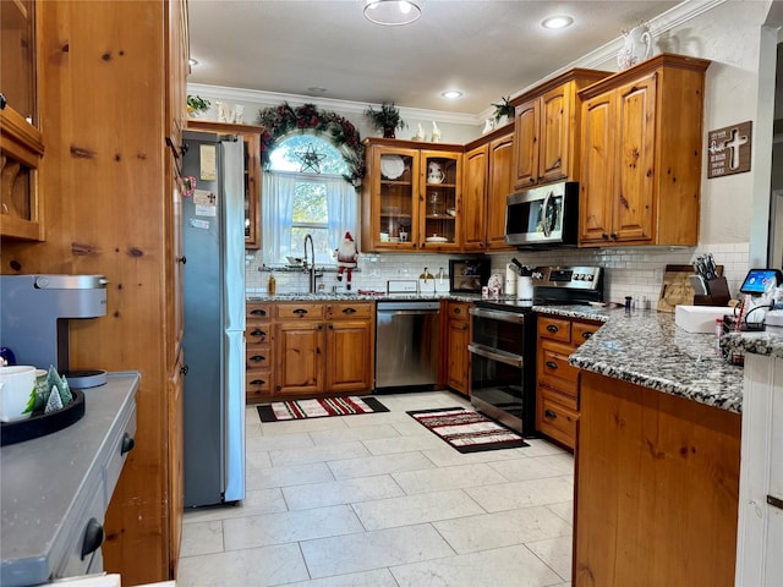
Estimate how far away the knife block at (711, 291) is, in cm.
270.7
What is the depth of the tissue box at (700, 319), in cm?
213.1
